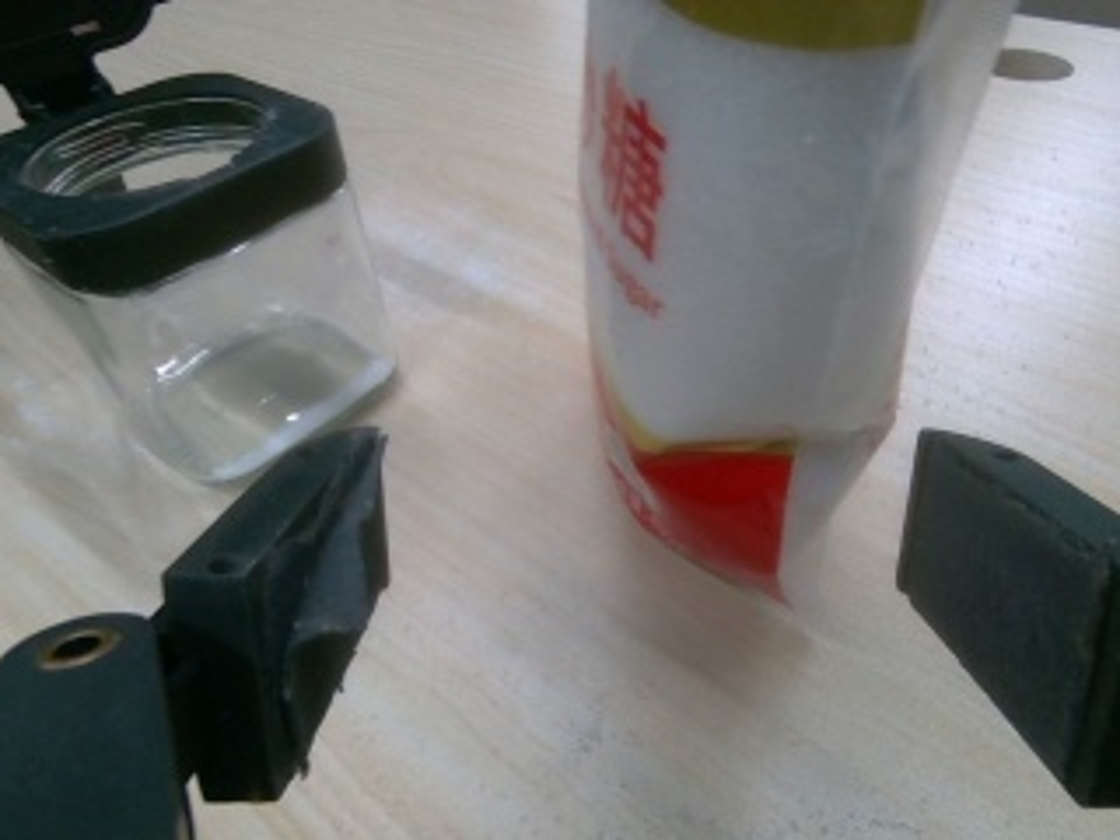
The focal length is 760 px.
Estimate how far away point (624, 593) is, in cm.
17.9
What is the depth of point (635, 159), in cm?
10.8
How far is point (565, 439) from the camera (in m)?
0.217
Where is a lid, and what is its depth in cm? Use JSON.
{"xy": [113, 236], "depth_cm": 15.1}
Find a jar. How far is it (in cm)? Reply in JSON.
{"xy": [162, 201], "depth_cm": 15.6}
